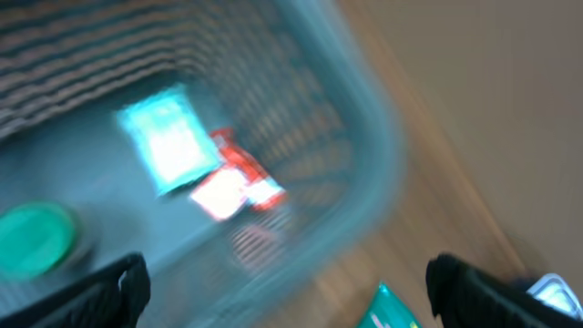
1. Guess how far the spot at x=27, y=254 is from the lens.
The spot at x=27, y=254 appears at a camera distance of 26.9 cm.
2. Need depth of the spot at x=258, y=230 from the camera.
In camera coordinates, the spot at x=258, y=230 has a depth of 44.8 cm.
3. From the camera's point of view, is the spot at x=89, y=302 more than 4 cm away? Return a boolean.
true
4. Compute the norm of the vector from the spot at x=453, y=95 to the spot at x=415, y=210.
From the spot at x=453, y=95 to the spot at x=415, y=210 it is 22.1 cm.
5. How far from the camera would you say the spot at x=250, y=149 is?
Measured from the camera, the spot at x=250, y=149 is 39.9 cm away.
6. Pick the farther one: the spot at x=415, y=210 or the spot at x=153, y=117.
Of the spot at x=415, y=210 and the spot at x=153, y=117, the one farther from the camera is the spot at x=415, y=210.
7. How far off is the spot at x=453, y=95 from whoever took this picture?
The camera is separated from the spot at x=453, y=95 by 53.1 cm.
